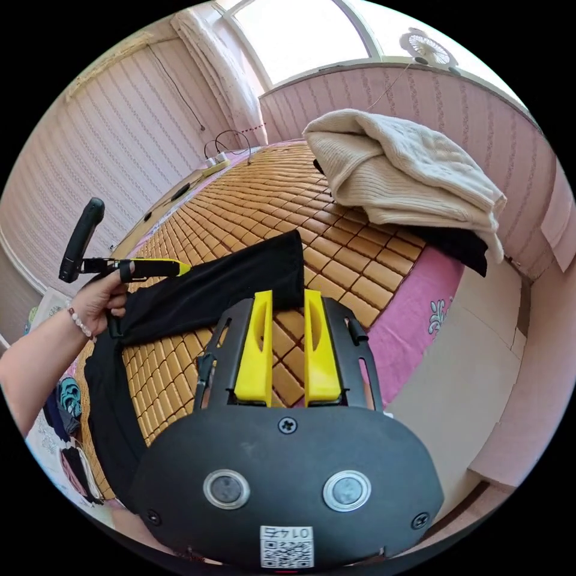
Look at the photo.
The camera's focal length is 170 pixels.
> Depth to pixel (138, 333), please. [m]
0.192 m.
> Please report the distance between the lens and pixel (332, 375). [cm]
6.4 cm.
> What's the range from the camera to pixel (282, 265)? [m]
0.176 m.
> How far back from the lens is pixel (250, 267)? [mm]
190 mm.
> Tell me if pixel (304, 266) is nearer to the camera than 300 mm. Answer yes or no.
Yes.
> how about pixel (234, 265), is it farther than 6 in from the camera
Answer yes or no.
Yes.
